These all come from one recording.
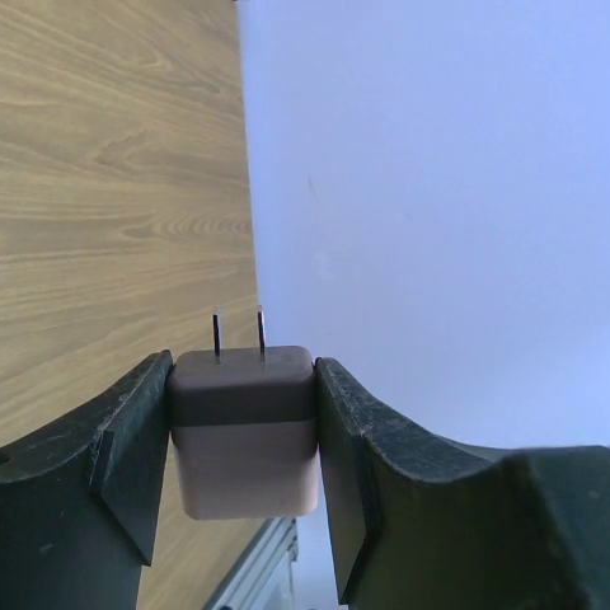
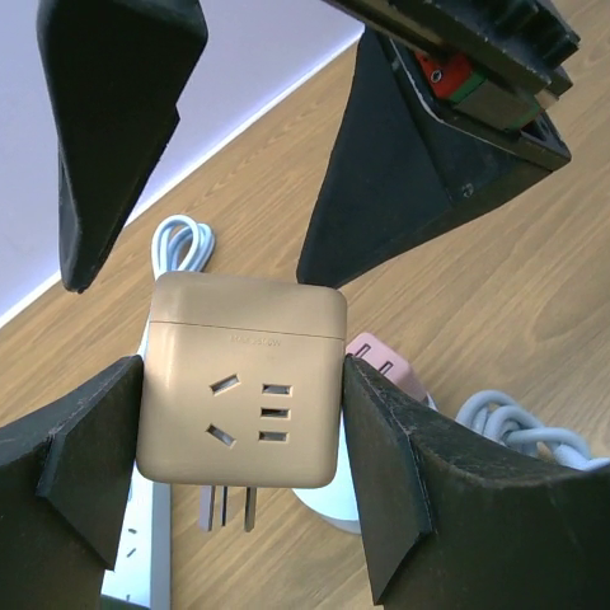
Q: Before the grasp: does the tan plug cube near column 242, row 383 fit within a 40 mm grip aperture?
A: No
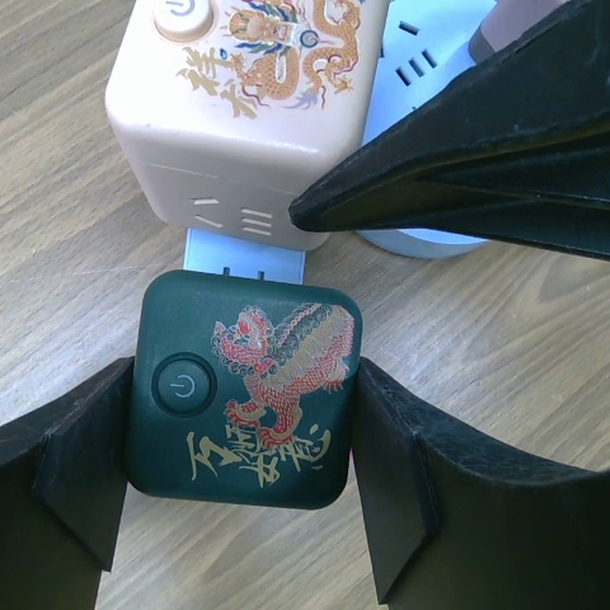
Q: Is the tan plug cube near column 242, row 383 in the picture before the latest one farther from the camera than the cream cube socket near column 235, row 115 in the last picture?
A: Yes
